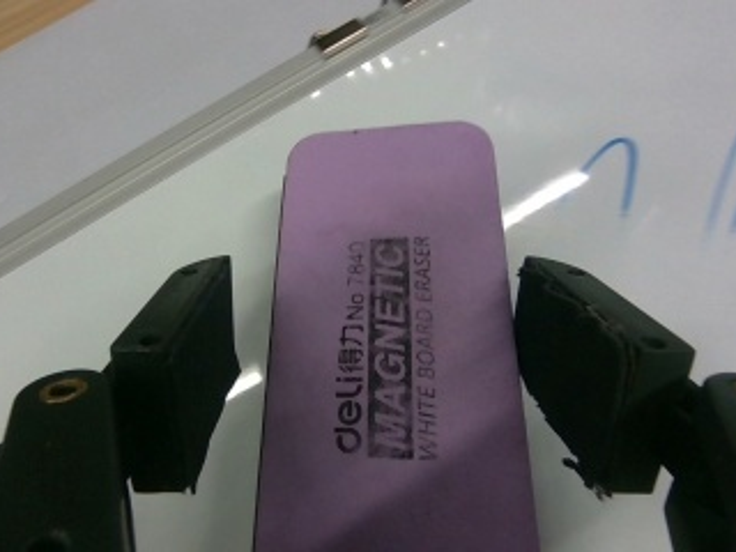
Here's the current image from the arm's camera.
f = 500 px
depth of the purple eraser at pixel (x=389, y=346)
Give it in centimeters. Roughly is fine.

9 cm

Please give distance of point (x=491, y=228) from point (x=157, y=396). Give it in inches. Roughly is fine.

3 in

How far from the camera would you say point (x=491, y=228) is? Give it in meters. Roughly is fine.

0.10 m

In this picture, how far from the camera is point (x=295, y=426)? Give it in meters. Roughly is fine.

0.08 m

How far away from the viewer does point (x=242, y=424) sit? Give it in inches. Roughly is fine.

5 in

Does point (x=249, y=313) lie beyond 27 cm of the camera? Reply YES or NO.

NO

